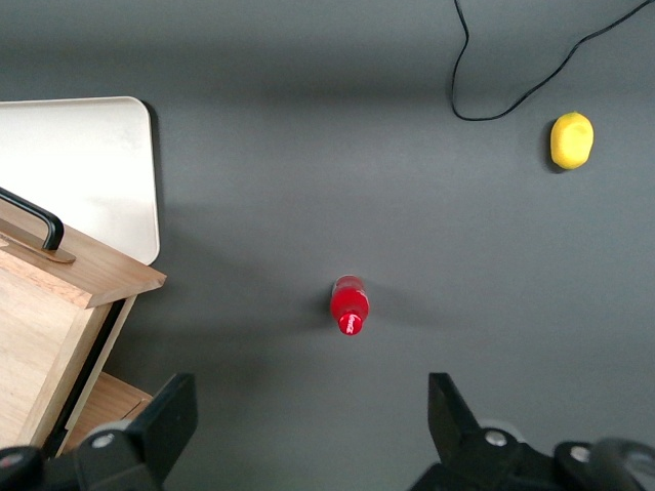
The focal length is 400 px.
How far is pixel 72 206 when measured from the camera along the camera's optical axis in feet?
2.10

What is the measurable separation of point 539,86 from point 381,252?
1.158 ft

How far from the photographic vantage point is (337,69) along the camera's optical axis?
0.60 meters

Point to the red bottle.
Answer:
(349, 305)

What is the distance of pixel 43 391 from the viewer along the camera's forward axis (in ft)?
1.24

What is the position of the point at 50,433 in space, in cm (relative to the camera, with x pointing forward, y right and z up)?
(40.5, -28.3, -19.2)

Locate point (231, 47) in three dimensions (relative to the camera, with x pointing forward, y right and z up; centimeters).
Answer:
(60.7, -14.8, 30.5)

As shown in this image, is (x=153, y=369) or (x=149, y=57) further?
(x=153, y=369)

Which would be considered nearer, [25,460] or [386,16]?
[25,460]

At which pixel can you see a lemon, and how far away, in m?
[572, 139], 0.566 m

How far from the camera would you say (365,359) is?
0.65 meters

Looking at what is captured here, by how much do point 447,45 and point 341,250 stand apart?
354 mm

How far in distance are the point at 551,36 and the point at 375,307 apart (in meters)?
0.50

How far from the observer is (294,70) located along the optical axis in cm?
60.7

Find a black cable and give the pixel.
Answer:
[522, 98]

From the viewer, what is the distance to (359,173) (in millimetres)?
620

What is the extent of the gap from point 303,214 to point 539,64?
0.43 m

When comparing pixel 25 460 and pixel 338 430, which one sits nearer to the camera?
pixel 25 460

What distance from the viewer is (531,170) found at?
611 mm

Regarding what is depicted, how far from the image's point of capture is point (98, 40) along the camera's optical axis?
2.007 feet
